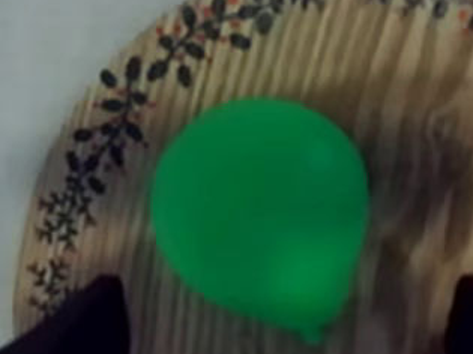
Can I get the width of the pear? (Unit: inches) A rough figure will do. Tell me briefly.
3 inches wide.

